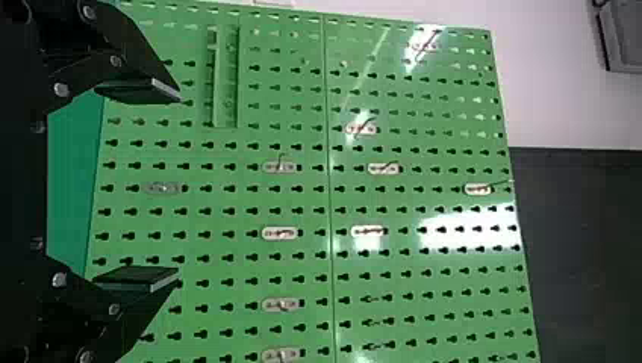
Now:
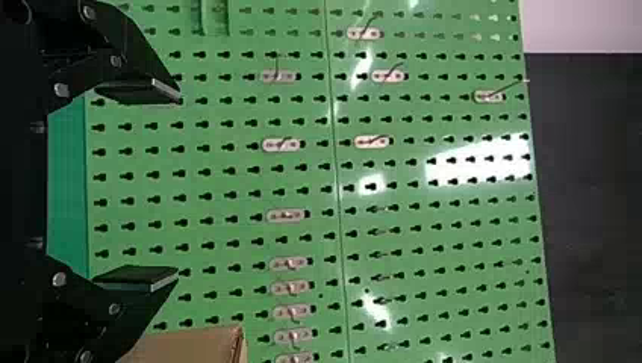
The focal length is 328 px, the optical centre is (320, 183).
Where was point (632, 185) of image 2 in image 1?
[619, 275]
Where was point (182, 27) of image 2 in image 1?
[194, 120]
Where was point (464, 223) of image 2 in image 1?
[457, 314]
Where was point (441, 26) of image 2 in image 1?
[432, 123]
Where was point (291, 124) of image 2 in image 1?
[290, 213]
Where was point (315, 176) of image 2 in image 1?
[311, 262]
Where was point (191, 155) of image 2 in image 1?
[192, 237]
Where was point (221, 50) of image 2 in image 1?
[229, 141]
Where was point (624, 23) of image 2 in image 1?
[596, 121]
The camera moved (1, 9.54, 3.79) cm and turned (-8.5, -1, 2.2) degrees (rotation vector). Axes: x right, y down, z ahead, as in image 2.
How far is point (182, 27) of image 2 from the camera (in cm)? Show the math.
Same point in image 1: (194, 120)
Lens distortion: small
Corrected for the turn = (194, 120) rotated by (8.5, 1, -2.2) degrees = (192, 73)
Parallax in y = 73 - 27 = 46 px
Pixels from centre = 73 - 183 = -110 px
Depth = (focal length * move down - pixels from centre * move ahead) / parallax = (328 * 9.54 - (-110) * 3.79) / 46 = (3129.12 - (-416.9)) / 46 = 3546.02 / 46 = 77.1 cm
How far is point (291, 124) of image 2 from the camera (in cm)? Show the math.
Same point in image 1: (290, 213)
Lens distortion: small
Corrected for the turn = (290, 213) rotated by (8.5, 1, -2.2) degrees = (296, 165)
Parallax in y = 165 - 124 = 41 px
Pixels from centre = 165 - 183 = -18 px
Depth = (focal length * move down - pixels from centre * move ahead) / parallax = (328 * 9.54 - (-18) * 3.79) / 41 = (3129.12 - (-68.22)) / 41 = 3197.34 / 41 = 78.0 cm
